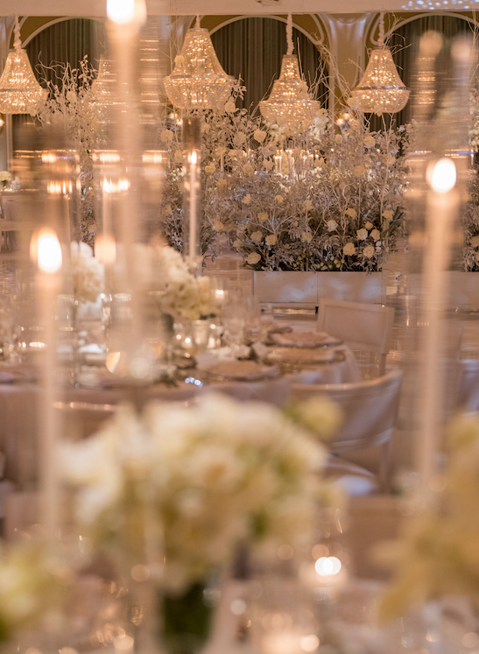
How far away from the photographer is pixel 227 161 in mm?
7364

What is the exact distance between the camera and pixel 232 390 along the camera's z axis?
2.44 m

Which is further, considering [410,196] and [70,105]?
[70,105]

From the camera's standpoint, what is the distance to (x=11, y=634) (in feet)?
2.20

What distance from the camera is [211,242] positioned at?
7.49 meters

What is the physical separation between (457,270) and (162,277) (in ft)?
15.8

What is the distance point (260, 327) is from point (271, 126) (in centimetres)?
526

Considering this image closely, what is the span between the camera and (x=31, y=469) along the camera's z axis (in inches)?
49.5

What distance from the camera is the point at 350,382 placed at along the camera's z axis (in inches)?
115

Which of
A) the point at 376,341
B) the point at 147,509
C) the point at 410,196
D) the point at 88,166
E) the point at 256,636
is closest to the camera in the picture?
the point at 147,509

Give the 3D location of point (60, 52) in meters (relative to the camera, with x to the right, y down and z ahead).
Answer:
(-3.33, -5.12, 15.17)

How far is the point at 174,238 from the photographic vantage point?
25.0ft

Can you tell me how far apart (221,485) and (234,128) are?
7231 mm

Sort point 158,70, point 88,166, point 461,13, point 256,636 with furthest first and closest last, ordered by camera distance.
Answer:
point 461,13, point 88,166, point 158,70, point 256,636

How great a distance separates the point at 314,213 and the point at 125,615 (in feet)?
20.4

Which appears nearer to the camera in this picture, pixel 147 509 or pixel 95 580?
pixel 147 509

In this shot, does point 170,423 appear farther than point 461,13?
No

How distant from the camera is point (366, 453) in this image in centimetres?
270

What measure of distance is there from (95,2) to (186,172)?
329cm

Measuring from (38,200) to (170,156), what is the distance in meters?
3.31

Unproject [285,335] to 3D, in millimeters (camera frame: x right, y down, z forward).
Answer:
(176, 33, 3072)

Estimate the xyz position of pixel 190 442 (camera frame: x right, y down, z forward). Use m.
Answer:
(-0.04, 0.10, 0.73)

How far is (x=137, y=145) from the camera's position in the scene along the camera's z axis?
2.39ft
